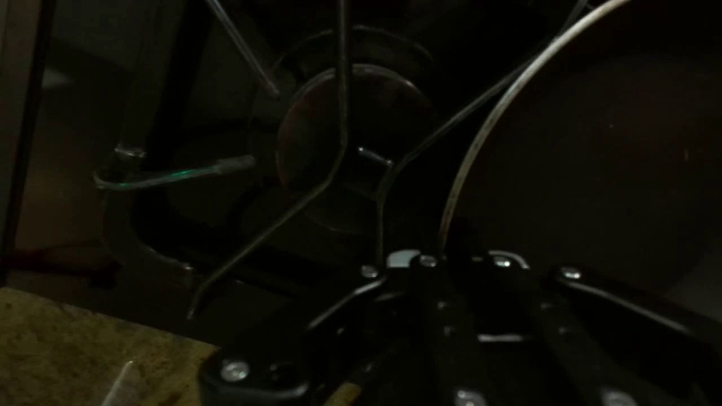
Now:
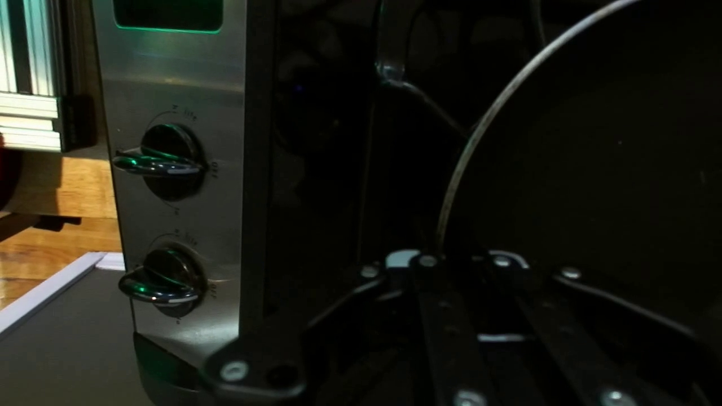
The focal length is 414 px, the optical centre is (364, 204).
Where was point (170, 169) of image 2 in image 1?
out of view
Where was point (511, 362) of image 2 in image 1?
on the gripper
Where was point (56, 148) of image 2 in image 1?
out of view
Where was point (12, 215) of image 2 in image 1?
out of view
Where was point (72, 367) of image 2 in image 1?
out of view
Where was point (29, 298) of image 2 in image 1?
out of view
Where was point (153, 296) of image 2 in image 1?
out of view
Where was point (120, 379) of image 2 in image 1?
out of view
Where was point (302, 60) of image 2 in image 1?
out of view
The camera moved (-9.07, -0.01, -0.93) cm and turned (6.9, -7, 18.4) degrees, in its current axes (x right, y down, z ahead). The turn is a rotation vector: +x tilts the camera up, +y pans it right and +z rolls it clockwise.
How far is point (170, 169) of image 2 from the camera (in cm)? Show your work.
In image 1: out of view, so can't triangulate
Estimated depth ≈ 23.1 cm
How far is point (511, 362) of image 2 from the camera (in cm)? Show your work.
In image 1: it moves with the camera, so can't triangulate
Estimated depth ≈ 8.9 cm
